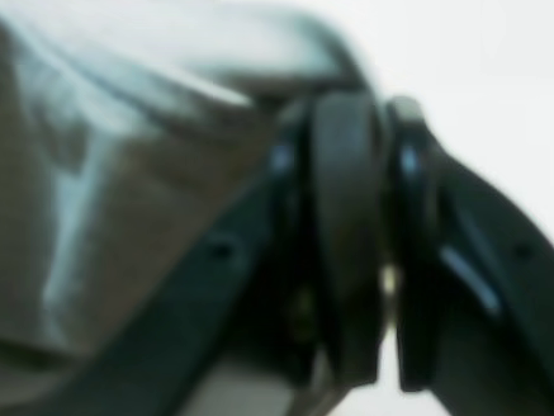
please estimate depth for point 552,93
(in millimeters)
306 millimeters
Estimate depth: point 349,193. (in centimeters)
9.5 centimeters
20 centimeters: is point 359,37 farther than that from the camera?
Yes
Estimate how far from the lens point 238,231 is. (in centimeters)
9.0 centimeters
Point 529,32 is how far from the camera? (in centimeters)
31.9 centimeters
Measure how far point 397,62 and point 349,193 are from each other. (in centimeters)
23.3 centimeters
